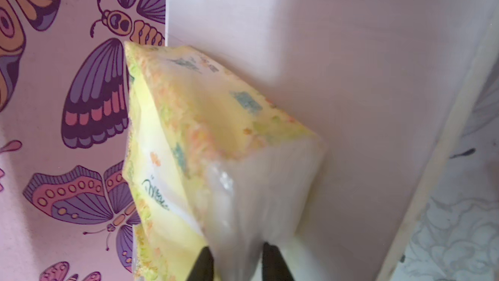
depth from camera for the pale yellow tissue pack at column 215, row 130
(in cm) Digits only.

8.4

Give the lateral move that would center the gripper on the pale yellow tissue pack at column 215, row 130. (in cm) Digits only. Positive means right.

-0.8

